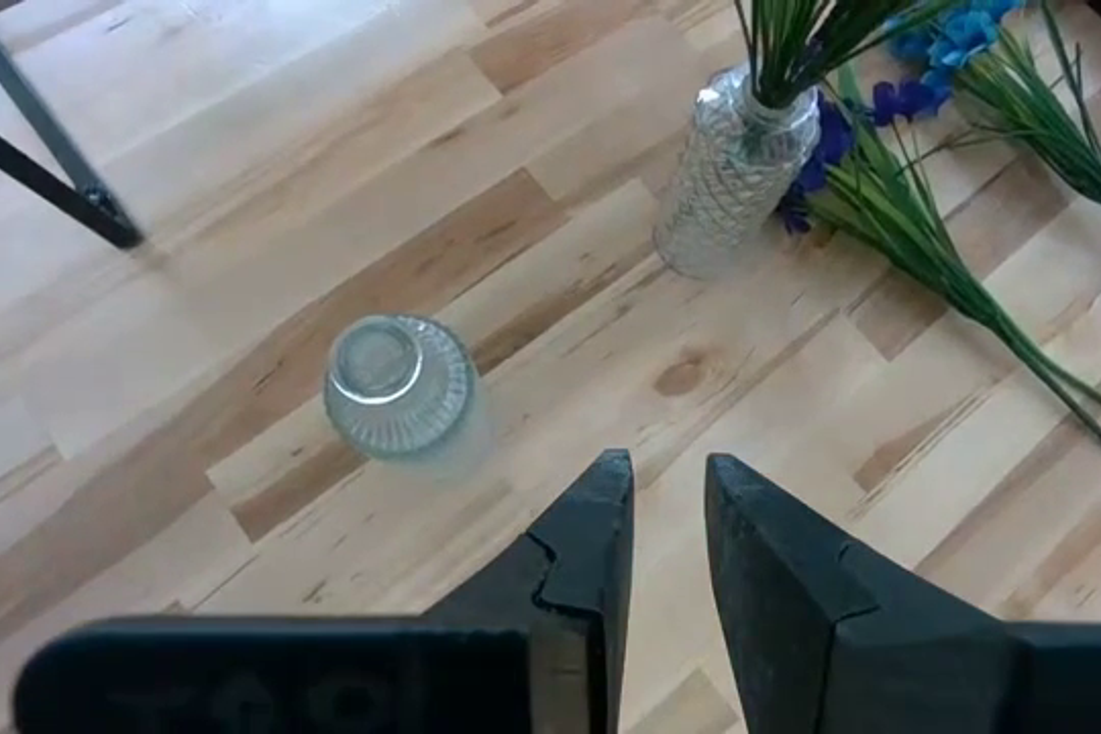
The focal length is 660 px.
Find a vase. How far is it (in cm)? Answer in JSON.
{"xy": [749, 145], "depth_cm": 26.8}
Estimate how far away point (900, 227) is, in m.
0.362
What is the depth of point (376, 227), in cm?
36.5
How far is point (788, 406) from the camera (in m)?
0.361
